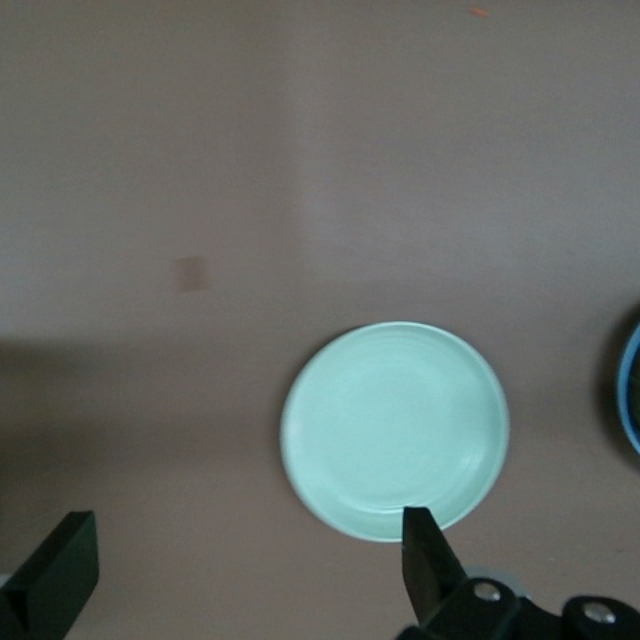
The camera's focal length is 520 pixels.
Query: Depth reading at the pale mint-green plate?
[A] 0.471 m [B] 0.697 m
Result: A
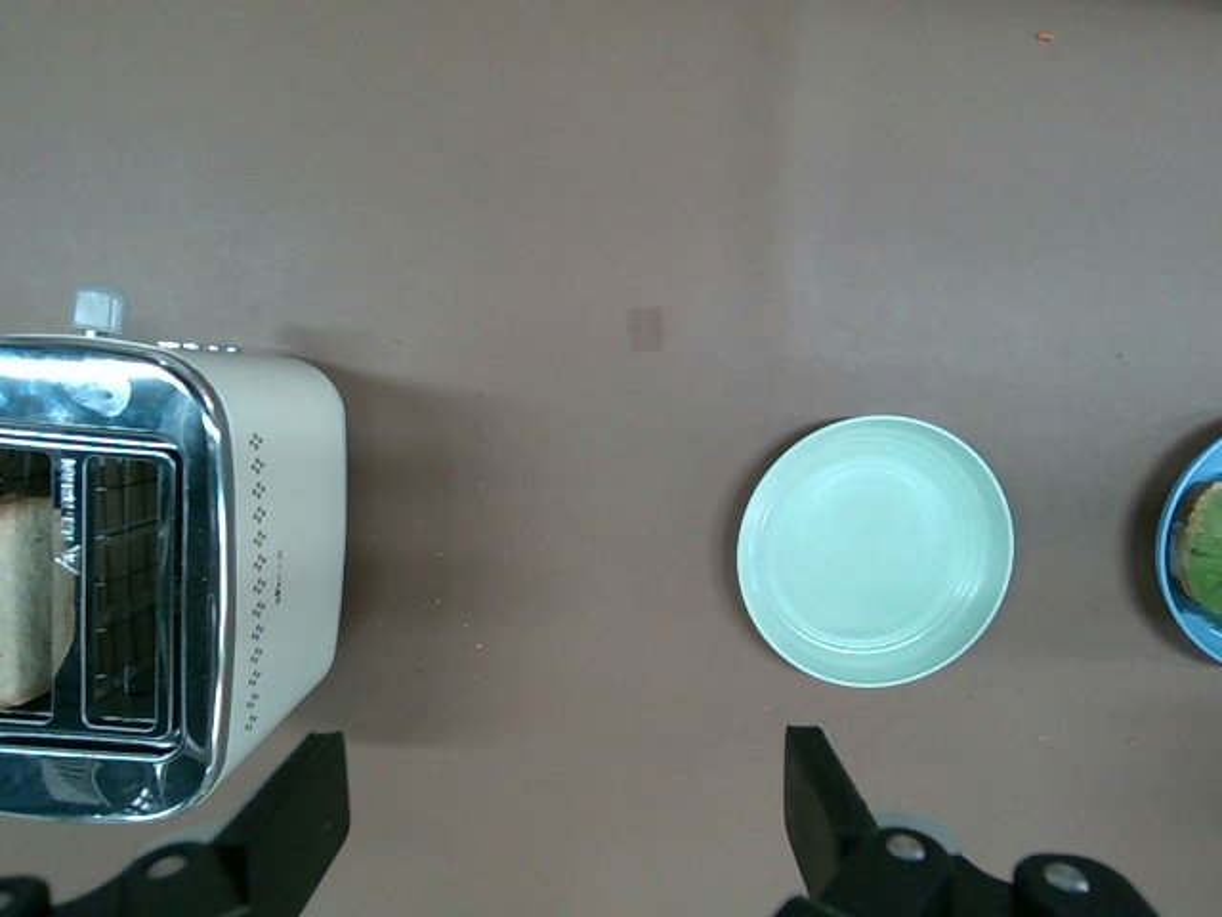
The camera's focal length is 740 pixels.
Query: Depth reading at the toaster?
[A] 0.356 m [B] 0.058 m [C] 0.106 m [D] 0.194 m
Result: A
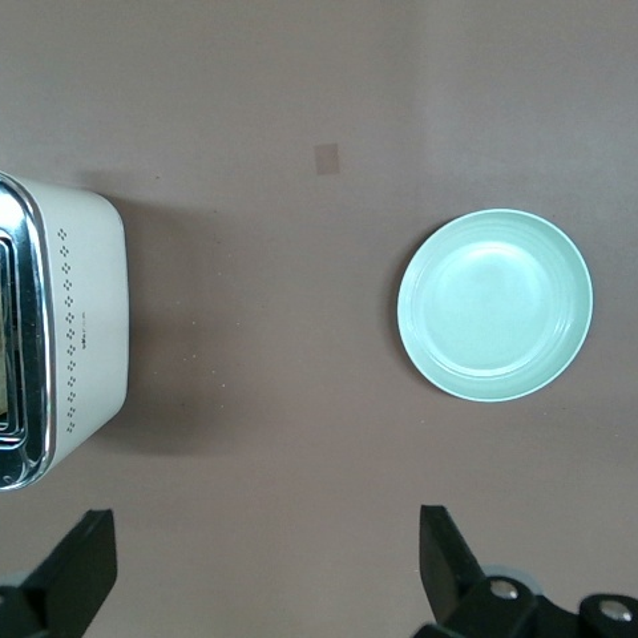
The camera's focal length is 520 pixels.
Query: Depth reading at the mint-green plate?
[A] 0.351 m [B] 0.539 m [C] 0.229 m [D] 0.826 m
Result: B
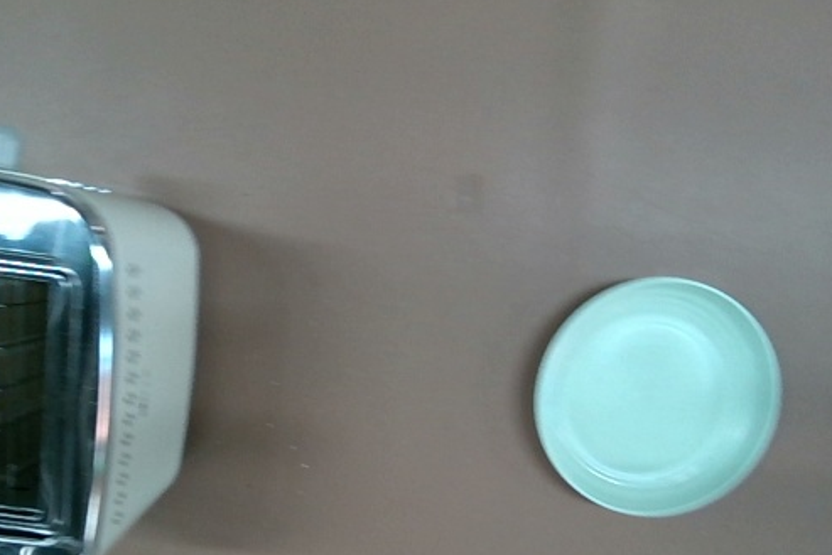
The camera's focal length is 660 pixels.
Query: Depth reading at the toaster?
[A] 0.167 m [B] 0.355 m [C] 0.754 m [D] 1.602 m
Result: B
